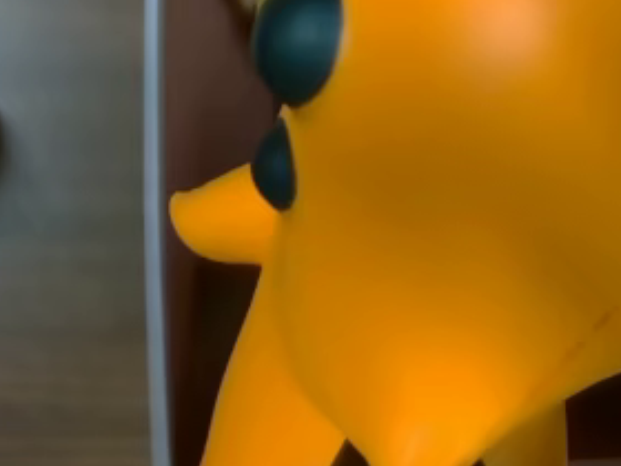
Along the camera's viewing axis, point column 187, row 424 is 27.0 cm out.
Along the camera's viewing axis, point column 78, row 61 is 31.2 cm out.
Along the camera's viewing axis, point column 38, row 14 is 30.9 cm out.
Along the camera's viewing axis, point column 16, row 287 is 32.5 cm out.
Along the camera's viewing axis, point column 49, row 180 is 31.9 cm out.
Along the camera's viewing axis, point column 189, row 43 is 29.2 cm out.
